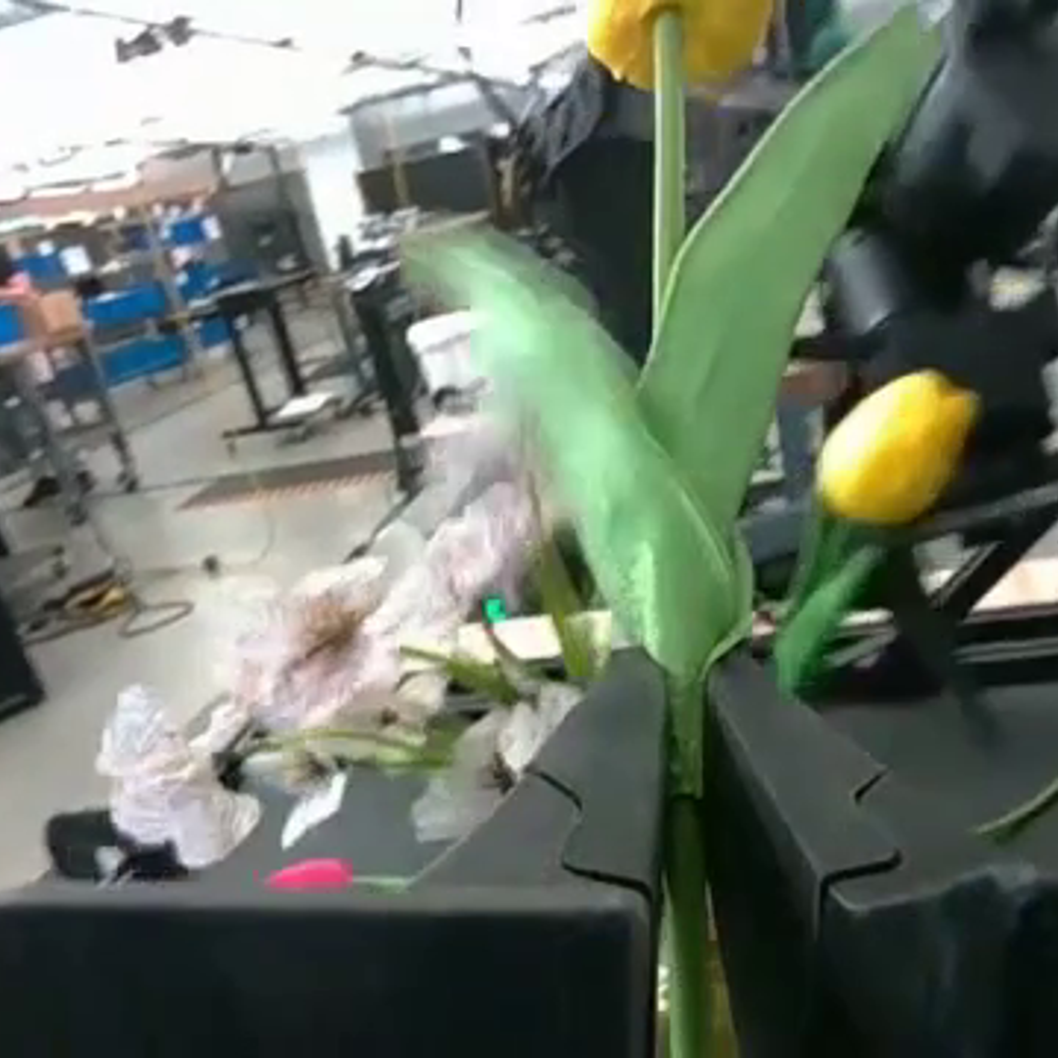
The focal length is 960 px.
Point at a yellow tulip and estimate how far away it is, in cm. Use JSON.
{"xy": [897, 439], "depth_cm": 30.2}
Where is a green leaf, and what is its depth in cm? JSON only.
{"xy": [747, 265], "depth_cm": 12.2}
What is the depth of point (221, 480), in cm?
528.5
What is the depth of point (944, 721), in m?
0.61
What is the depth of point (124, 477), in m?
5.50
